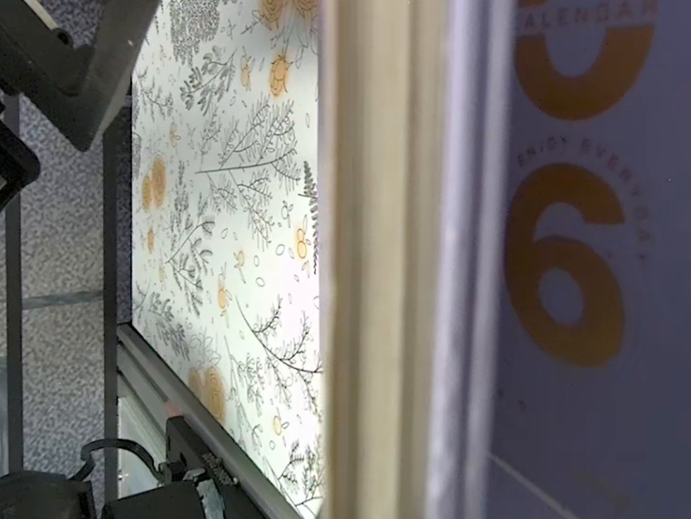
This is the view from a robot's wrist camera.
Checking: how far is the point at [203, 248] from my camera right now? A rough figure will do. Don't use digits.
seventeen inches
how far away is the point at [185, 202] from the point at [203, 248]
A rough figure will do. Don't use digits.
two inches
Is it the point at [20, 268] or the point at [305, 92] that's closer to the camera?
the point at [305, 92]
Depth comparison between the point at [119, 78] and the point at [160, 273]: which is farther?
the point at [160, 273]
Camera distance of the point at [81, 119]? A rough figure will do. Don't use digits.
seven inches
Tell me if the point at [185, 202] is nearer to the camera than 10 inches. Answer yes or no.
no
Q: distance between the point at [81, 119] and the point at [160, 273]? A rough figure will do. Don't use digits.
fourteen inches
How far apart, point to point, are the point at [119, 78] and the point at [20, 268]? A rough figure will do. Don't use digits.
twenty-one inches
